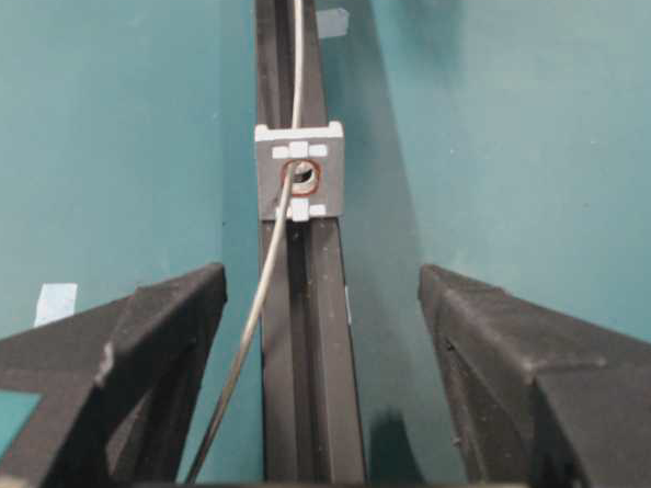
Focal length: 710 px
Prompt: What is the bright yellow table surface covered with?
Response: The surface is blue-green, not yellow.

Prompt: Give me the range from the camera to the small silvery metal fitting at (299, 172). Answer in a sentence.
Response: The distance from the camera to the small silvery metal fitting at (299, 172) comes out to 6 in.

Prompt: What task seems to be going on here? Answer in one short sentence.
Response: A gripper seems to be working with a thin beige cable at a grey square holder on a dark rail.

Prompt: Measure the straight-line distance from pixel (141, 77) to pixel (627, 33). Answer in a sentence.
Response: A string stretched from pixel (141, 77) to pixel (627, 33) would measure 7 in.

Prompt: Would you say pixel (141, 77) lies more than 23 in from where the camera is? True or false?
Response: False.

Prompt: From the small silvery metal fitting at (299, 172), how far is pixel (566, 154)? Answer in a sentence.
Response: Pixel (566, 154) lies at a distance from the small silvery metal fitting at (299, 172) of about 4 in.

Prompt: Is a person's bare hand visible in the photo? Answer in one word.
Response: No

